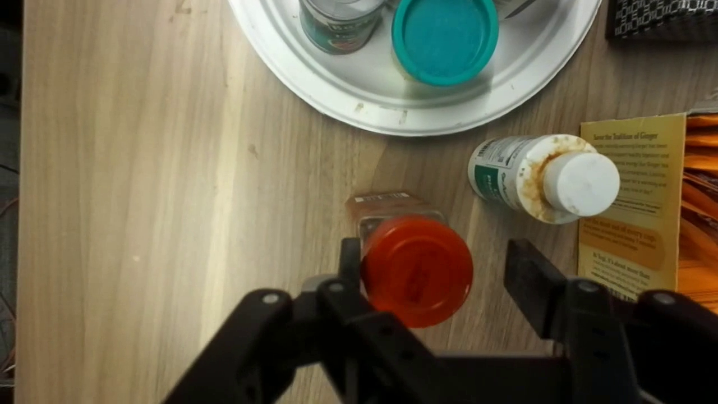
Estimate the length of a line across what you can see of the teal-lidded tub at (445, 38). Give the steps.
Actual size ≈ 5.0 cm
Edge pixels: (392, 43), (496, 43)
Apparent size = 496 - 392 = 104 px
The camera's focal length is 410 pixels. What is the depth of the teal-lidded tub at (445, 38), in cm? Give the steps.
Depth = focal length * actual size / apparent size = 410 * 5.0 / 104 = 19.7 cm
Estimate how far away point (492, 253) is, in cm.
26.9
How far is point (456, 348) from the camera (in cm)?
27.8
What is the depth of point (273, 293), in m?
0.115
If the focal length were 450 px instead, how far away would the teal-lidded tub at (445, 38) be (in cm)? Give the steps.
Depth = focal length * actual size / apparent size = 450 * 5.0 / 104 = 21.6 cm
